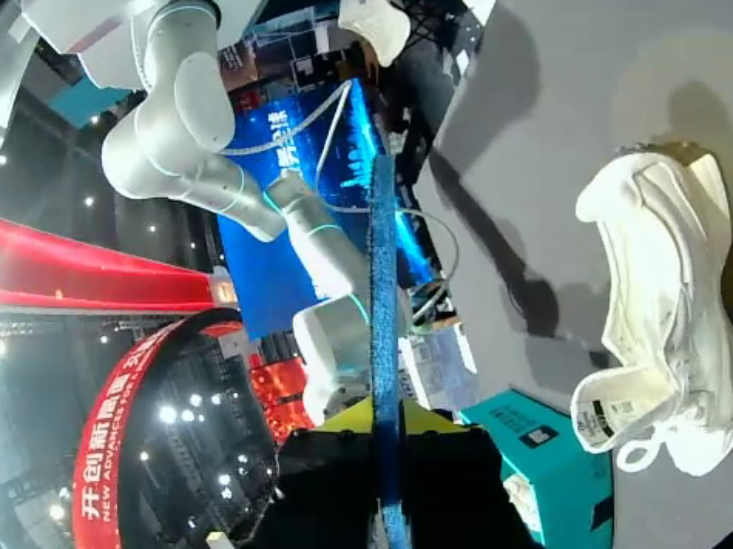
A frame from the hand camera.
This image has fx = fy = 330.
From where this photo was taken, how far away is pixel (175, 514)?
3.30 meters.

What's the depth to pixel (229, 369)?
6.23 meters.

Pixel (585, 128): more than 0.2 meters from the lens or not?
Yes.

When you look at this photo, can you tell me which of the two, pixel (489, 455) or pixel (190, 495), is positioned farther away from the camera that took it?
Pixel (190, 495).

I wonder if pixel (249, 253) is further away from the camera than pixel (568, 23).
Yes.

